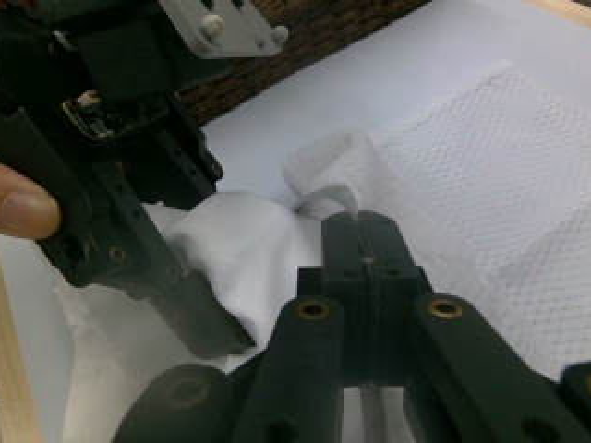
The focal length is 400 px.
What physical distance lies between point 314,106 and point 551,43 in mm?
213

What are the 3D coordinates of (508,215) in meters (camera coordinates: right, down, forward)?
(0.141, -0.004, 0.255)

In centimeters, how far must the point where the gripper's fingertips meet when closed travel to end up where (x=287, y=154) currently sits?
21.7

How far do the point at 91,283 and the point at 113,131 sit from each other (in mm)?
53

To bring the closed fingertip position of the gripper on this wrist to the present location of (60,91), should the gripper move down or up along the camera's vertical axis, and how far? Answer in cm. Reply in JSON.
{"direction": "up", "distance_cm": 4.8}

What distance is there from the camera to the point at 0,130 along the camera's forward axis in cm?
12.4

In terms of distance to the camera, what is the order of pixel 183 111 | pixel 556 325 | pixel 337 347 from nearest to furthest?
pixel 337 347, pixel 183 111, pixel 556 325

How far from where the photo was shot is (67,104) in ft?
0.43

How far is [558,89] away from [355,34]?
0.602 ft

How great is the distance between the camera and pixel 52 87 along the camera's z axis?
0.426 feet

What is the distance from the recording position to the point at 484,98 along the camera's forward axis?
0.31 metres

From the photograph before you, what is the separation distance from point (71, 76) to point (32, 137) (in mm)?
26

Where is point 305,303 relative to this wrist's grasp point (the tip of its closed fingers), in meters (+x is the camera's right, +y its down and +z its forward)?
(-0.014, 0.009, -0.037)

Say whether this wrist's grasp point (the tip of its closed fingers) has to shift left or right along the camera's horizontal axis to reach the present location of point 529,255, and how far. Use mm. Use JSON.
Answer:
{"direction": "right", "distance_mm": 128}

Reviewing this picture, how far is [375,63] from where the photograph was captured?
1.182 ft

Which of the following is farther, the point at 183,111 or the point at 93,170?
the point at 183,111

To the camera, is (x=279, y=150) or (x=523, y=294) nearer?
(x=523, y=294)

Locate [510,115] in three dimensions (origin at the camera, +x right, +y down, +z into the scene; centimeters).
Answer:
(16.6, -8.2, 29.9)

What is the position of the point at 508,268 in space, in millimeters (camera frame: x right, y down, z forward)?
(130, 29, 236)

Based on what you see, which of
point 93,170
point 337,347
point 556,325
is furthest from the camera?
point 556,325

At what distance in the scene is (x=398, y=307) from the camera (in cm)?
8.0

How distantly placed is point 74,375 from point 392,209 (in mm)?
215

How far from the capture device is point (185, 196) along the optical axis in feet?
0.60

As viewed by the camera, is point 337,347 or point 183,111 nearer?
point 337,347

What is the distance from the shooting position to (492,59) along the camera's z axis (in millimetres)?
335

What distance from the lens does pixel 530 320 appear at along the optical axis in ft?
0.71

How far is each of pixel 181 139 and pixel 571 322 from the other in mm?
227
